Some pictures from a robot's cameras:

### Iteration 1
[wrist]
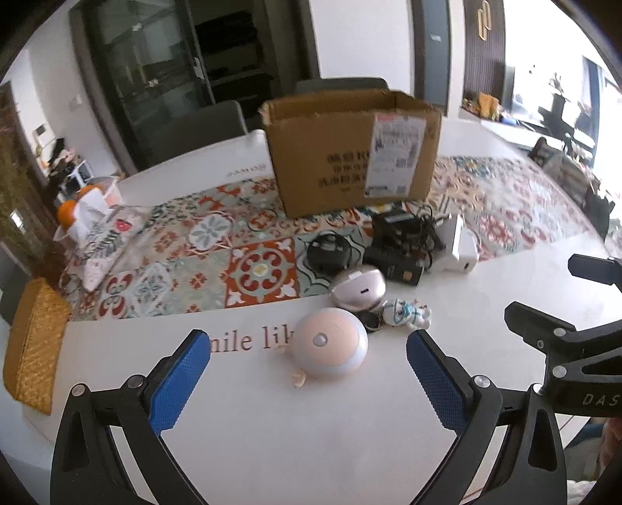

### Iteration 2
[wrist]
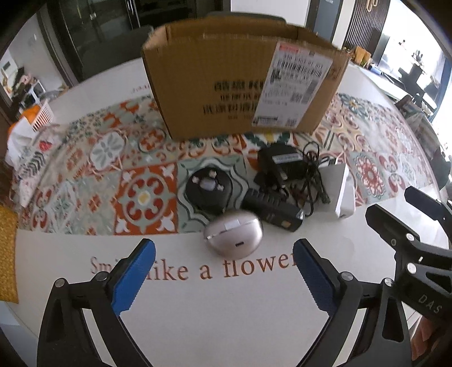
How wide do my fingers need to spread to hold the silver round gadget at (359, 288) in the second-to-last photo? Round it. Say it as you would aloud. Six centimetres.
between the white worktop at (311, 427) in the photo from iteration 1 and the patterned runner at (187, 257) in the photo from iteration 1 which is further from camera The patterned runner.
